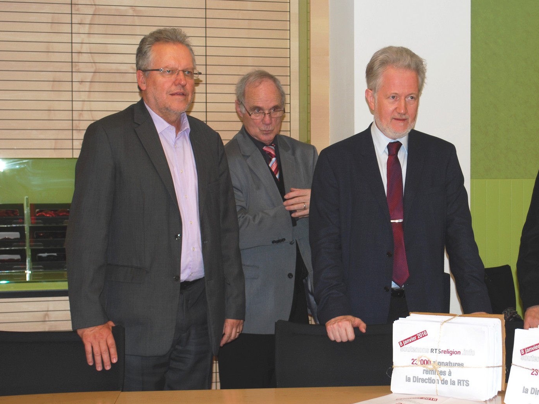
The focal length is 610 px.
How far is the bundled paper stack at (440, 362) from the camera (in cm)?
166.4
